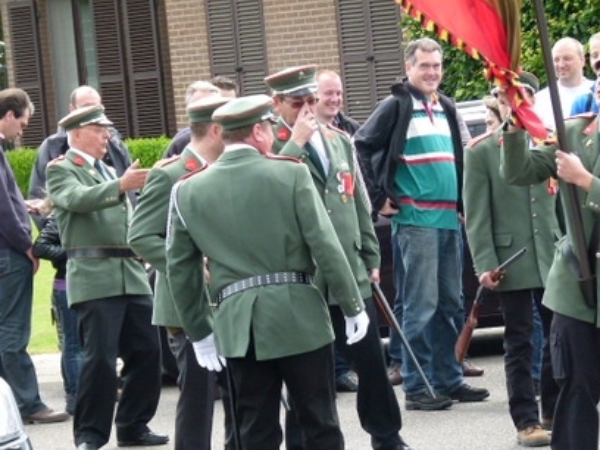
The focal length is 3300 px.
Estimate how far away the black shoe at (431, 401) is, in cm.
1683.3
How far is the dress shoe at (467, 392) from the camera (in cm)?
1702.4
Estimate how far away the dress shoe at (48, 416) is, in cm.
1813.5
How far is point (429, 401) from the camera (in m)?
16.778
